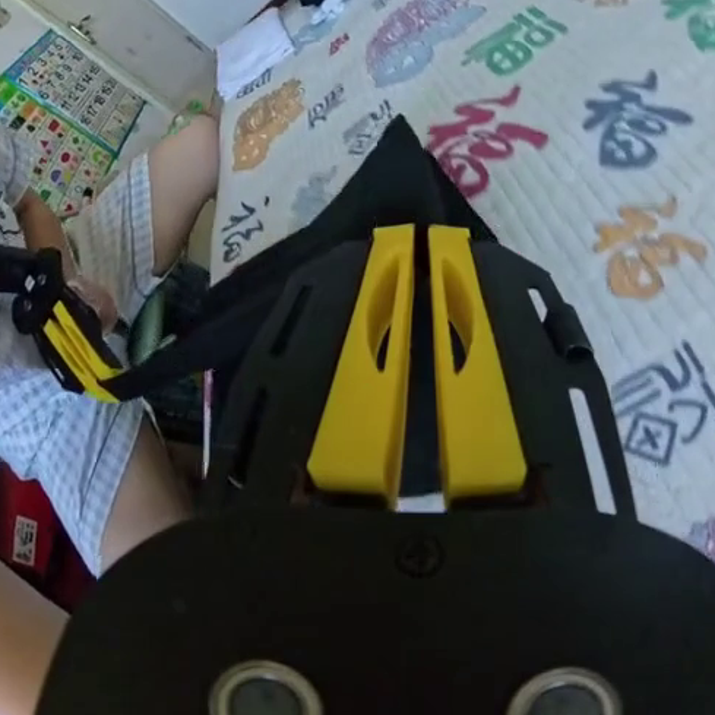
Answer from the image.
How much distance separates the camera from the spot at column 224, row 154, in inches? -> 27.4 inches
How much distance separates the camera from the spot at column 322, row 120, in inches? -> 20.2 inches
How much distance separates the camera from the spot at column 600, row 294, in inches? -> 9.4 inches
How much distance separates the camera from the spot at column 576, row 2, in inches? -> 10.8 inches
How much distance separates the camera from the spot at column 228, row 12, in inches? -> 92.9 inches
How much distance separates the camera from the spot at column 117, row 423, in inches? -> 23.8 inches
